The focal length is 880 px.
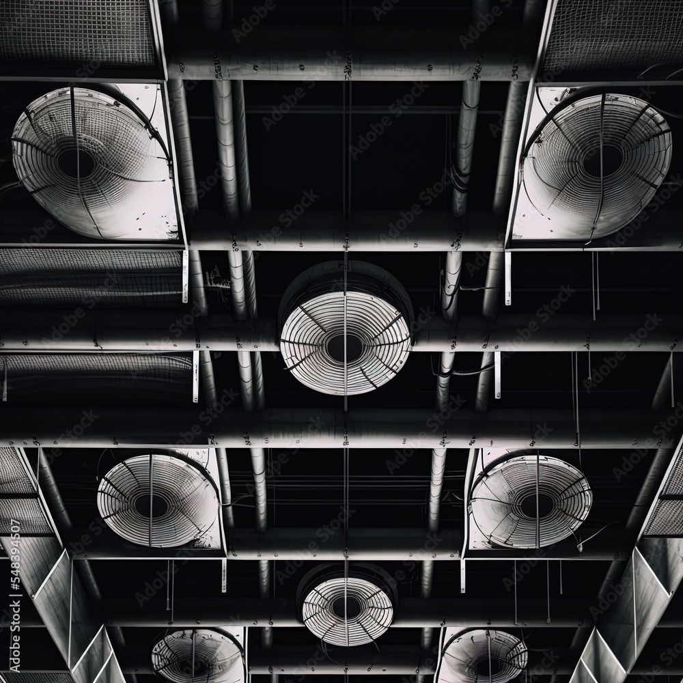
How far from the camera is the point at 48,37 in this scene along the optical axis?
248 inches

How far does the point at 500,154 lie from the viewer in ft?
25.6

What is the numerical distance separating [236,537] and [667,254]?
6351mm

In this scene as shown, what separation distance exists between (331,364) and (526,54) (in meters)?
3.47

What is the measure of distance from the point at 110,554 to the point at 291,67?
23.0 feet

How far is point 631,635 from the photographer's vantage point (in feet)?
37.6

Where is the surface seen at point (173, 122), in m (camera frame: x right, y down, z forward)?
(-1.43, -1.86, 7.50)

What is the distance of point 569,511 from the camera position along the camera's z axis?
10227 mm

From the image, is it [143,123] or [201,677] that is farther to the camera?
[201,677]

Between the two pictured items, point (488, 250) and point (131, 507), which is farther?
point (131, 507)

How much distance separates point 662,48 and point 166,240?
4.24m

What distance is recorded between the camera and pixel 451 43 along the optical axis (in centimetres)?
703

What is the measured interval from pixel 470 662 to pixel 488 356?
17.3ft

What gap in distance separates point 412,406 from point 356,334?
236 cm

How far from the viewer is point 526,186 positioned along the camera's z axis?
7.25 meters

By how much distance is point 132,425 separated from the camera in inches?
394

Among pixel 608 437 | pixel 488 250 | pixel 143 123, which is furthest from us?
pixel 608 437

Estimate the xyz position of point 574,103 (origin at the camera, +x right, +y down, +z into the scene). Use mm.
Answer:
(1776, -1818, 6754)

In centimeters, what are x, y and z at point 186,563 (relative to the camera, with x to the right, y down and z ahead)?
(-223, 319, 1271)

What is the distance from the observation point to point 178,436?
393 inches

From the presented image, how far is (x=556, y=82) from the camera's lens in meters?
6.52

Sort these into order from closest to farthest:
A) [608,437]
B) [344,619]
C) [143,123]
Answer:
[143,123]
[608,437]
[344,619]

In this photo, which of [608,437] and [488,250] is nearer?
[488,250]
